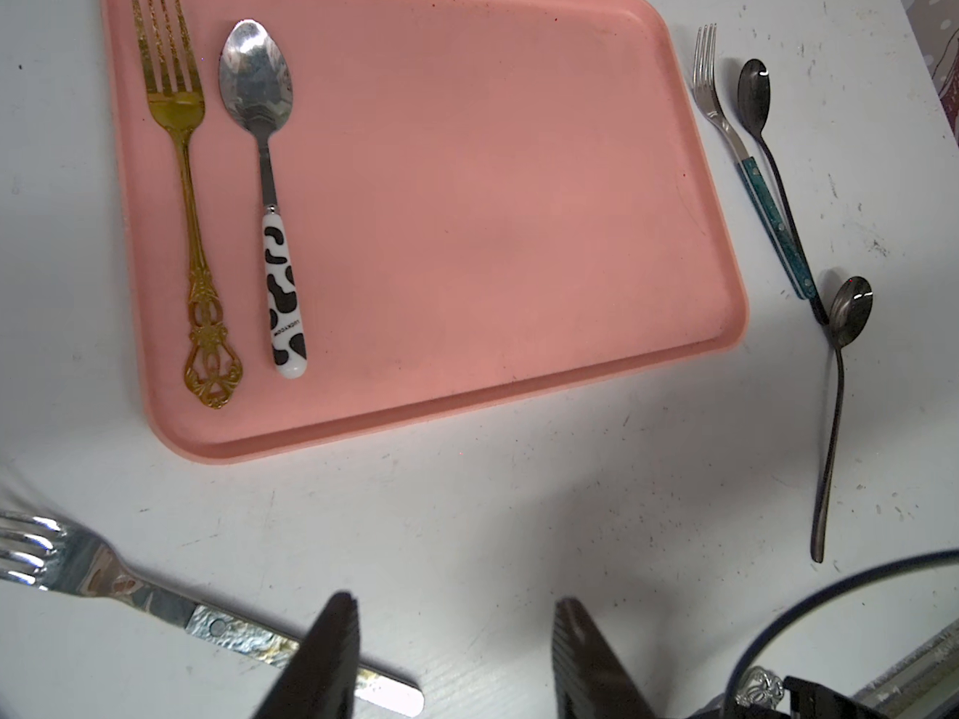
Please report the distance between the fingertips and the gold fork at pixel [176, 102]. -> approximately 27.9 centimeters
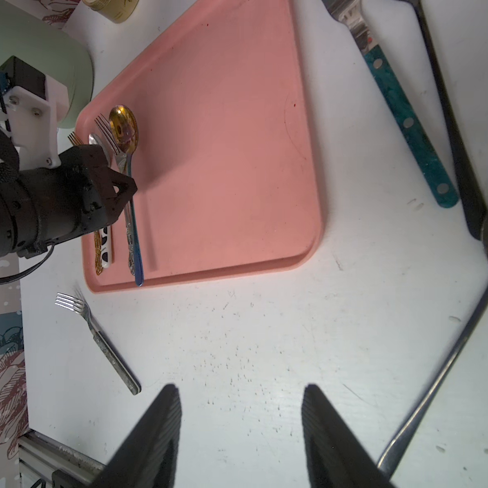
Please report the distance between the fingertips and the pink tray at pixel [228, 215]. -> approximately 19.8 centimeters
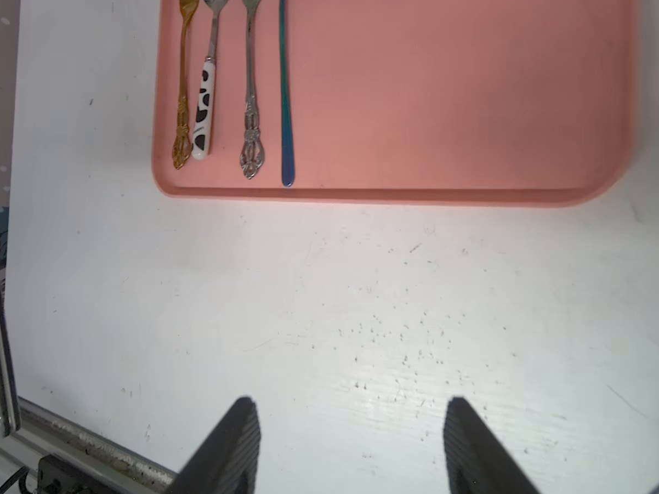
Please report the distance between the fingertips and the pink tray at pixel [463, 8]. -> approximately 23.4 centimeters
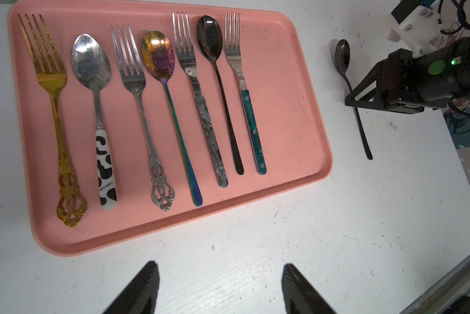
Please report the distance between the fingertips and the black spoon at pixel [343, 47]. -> approximately 41.4 centimeters
